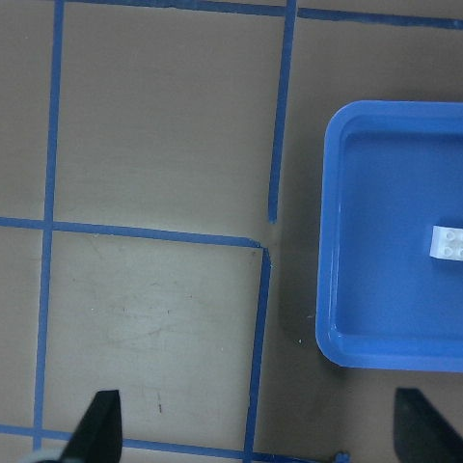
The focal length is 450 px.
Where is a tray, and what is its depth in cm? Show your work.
Location: (342, 342)
Edge pixels: (422, 370), (431, 102)
Size in the image = sqrt((431 - 422)^2 + (370 - 102)^2) = 268 px
Real size ≈ 26.3 cm
Depth = focal length * real size / size in the image = 450 * 26.3 / 268 = 44.2 cm
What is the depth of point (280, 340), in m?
0.486
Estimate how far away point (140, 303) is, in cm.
49.0
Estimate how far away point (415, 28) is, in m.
0.452
